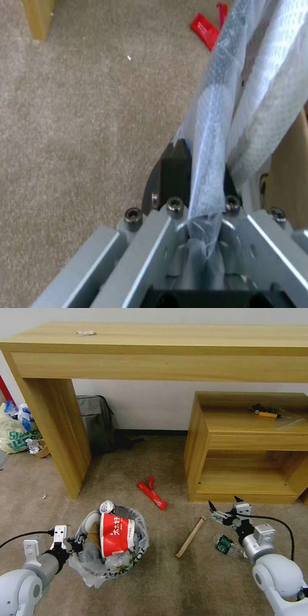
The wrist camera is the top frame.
**Question:** Along the viewing direction, how far away is the spot at (x=47, y=19) in cm? Round it. Write numbers in words.
**Answer:** forty-nine centimetres

**Question:** Along the viewing direction, how far away is the red wrapper at (x=206, y=29) in cm? Round it. Write numbers in words.
**Answer:** fifty-seven centimetres

**Question:** Along the viewing direction, how far away is the spot at (x=122, y=122) in cm? Round it. Write numbers in words.
**Answer:** forty-four centimetres

**Question:** Along the viewing direction, how far away is the spot at (x=170, y=165) in cm? Round it. Write numbers in words.
**Answer:** twelve centimetres

**Question:** Along the viewing direction, how far away is the spot at (x=23, y=284) in cm? Round it. Write numbers in words.
**Answer:** thirty-two centimetres

**Question:** Along the viewing direction, how far away is the spot at (x=6, y=133) in cm? Round it. Write numbers in words.
**Answer:** thirty-nine centimetres

**Question:** Compute the norm of the vector from the red wrapper at (x=206, y=29) to the spot at (x=47, y=19). Give it in cm. Round it. Write numbers in words.
**Answer:** thirty-nine centimetres

